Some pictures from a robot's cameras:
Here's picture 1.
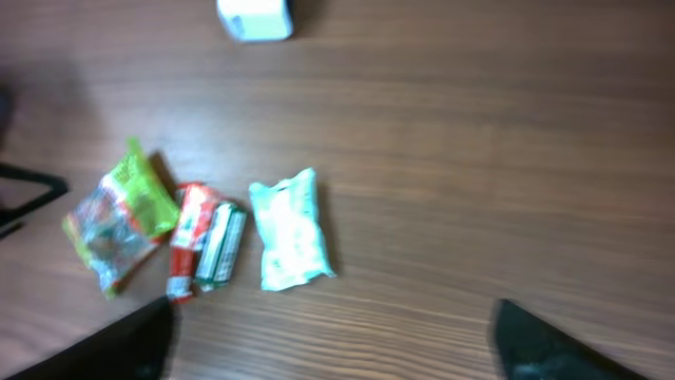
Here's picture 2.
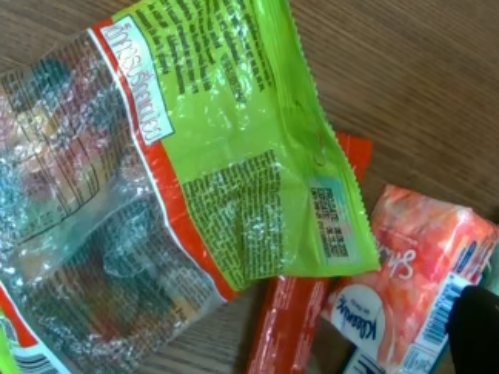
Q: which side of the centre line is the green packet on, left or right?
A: left
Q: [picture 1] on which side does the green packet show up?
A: left
